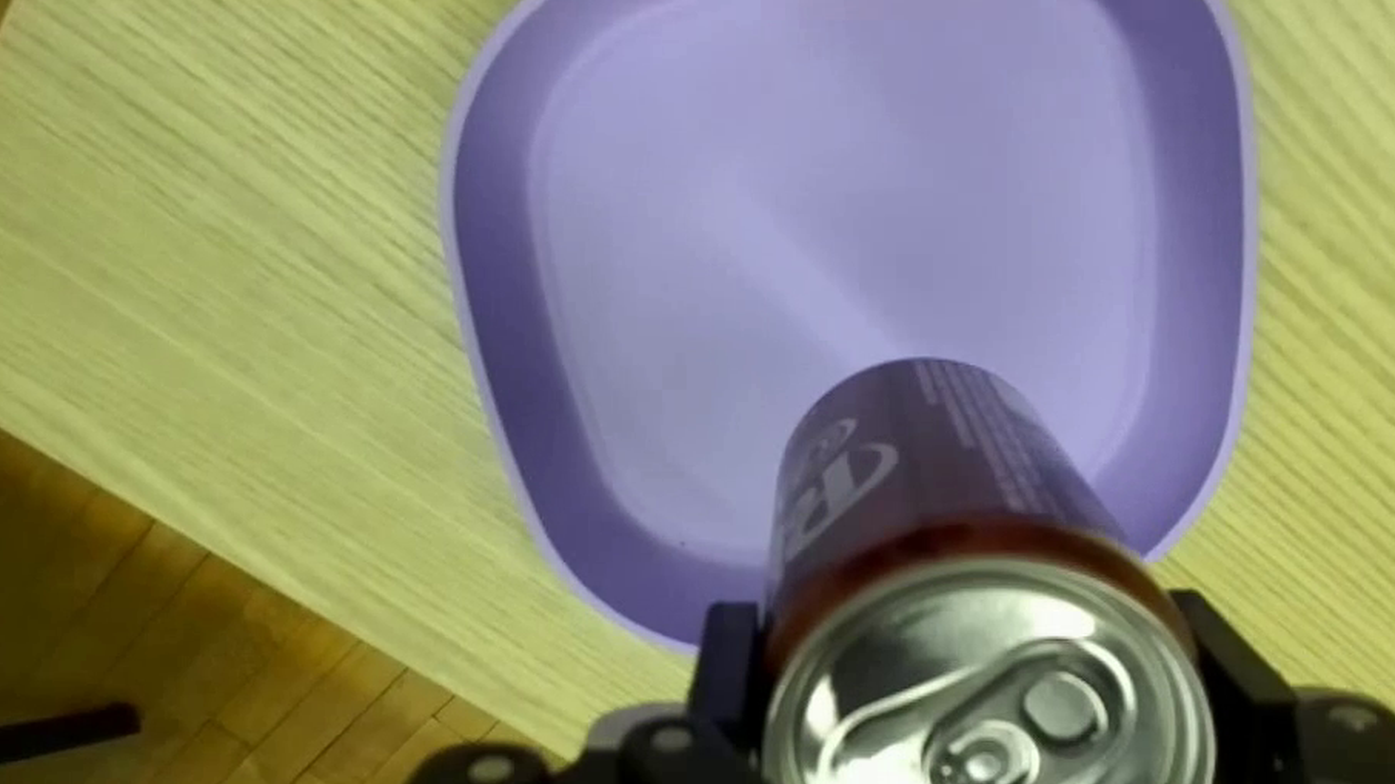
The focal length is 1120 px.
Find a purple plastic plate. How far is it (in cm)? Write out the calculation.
Position in the image: (787, 190)
Opposite edges: (462, 320), (1251, 320)
Size in pixels = 1251 - 462 = 789 px
True size ≈ 18.6 cm
Depth = focal length * true size / size in pixels = 1120 * 18.6 / 789 = 26.4 cm
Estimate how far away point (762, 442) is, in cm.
31.0
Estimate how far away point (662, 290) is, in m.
0.289
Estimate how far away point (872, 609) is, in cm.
13.7
